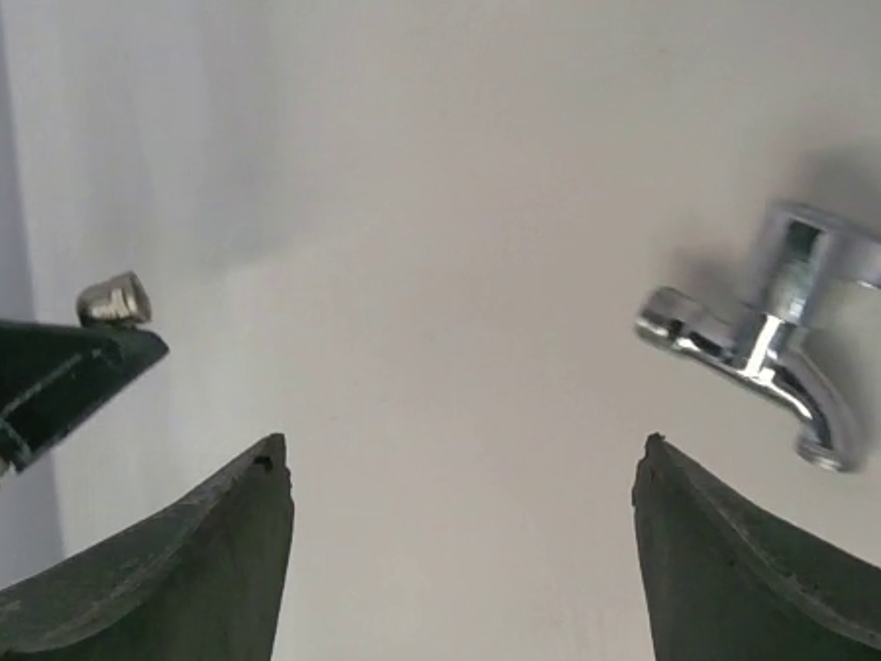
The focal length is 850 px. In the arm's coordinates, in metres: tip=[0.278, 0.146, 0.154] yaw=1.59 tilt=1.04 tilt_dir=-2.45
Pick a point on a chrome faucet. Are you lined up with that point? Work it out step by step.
Chrome faucet: at (817, 252)
Where the gripper would land, going straight down: (803, 369)
Gap right in the image ≈ 0.005 m
Gap up in the image ≈ 0.033 m
Image right, in the arm's axes = (cos(yaw), sin(yaw)) = (cos(1.59), sin(1.59)) = (-0.019, 1.000)
Image up, in the arm's axes = (-sin(yaw), cos(yaw)) = (-1.000, -0.019)
Move = gap right * image right + gap up * image up = 0.005 * (-0.019, 1.000) + 0.033 * (-1.000, -0.019) = (-0.033, 0.004) m
Target = tip + move = (0.278, 0.146) + (-0.033, 0.004) = (0.245, 0.150) m
Length of the move = sqrt((-0.033)^2 + 0.004^2) = 0.033 m
Lined up (within 0.02 m)? 0.033 >= 0.02, so no
